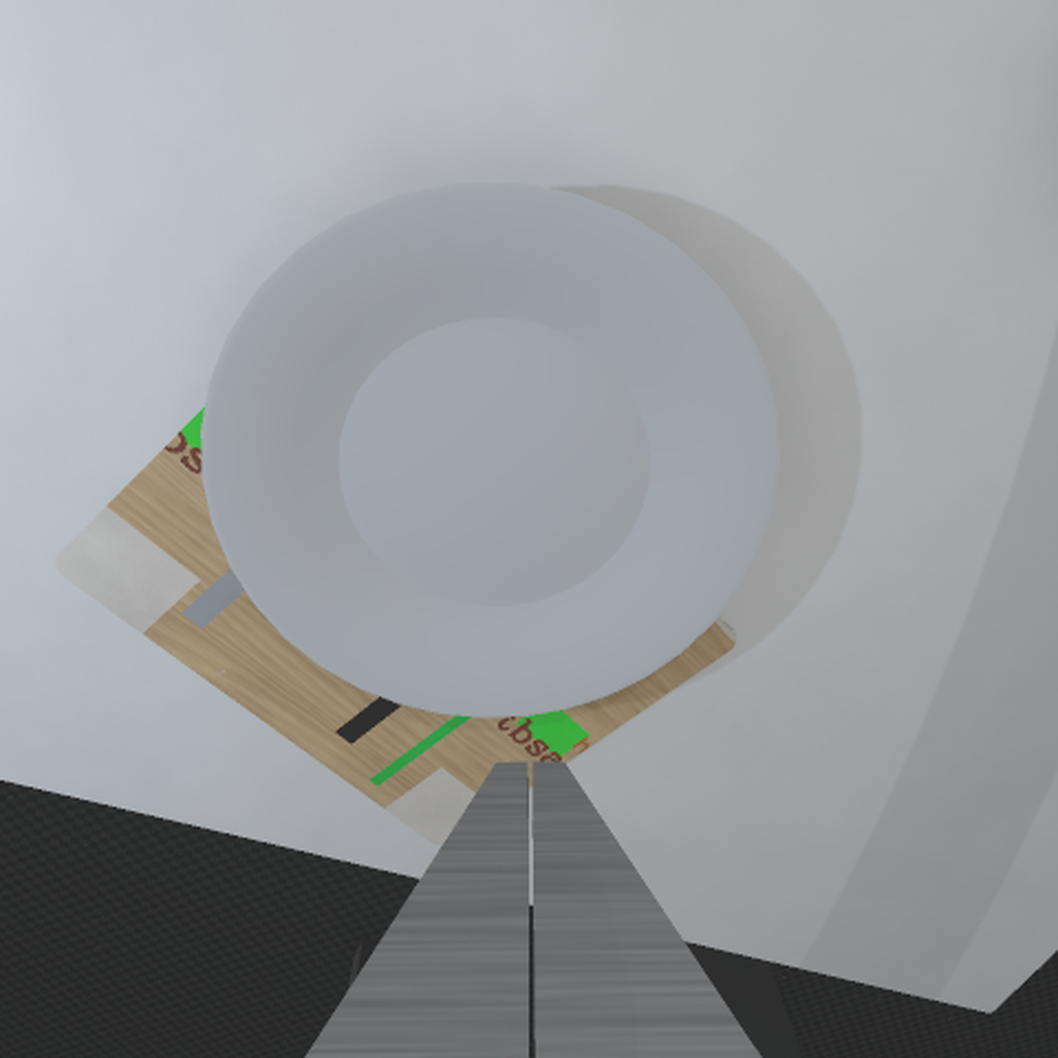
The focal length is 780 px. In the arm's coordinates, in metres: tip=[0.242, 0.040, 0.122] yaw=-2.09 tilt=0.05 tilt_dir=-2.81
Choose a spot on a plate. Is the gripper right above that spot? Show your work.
Plate: pixel (490, 450)
Spot straight below the gripper: (513, 455)
Offset right in the picture: about -0.010 m
Offset up in the picture: about 0.003 m
Picture right, in the arm's axes = (cos(yaw), sin(yaw)) = (cos(-2.09), sin(-2.09)) = (-0.496, -0.868)
Picture up, in the arm's axes = (-sin(yaw), cos(yaw)) = (0.868, -0.496)
Move = offset right * picture right + offset up * picture up = -0.010 * (-0.496, -0.868) + 0.003 * (0.868, -0.496) = (0.008, 0.007) m
Goal = tip + move = (0.242, 0.040) + (0.008, 0.007) = (0.250, 0.047) m
Length of the move = sqrt(0.008^2 + 0.007^2) = 0.011 m
Lined up (within 0.02 m)? 0.011 < 0.02, so yes
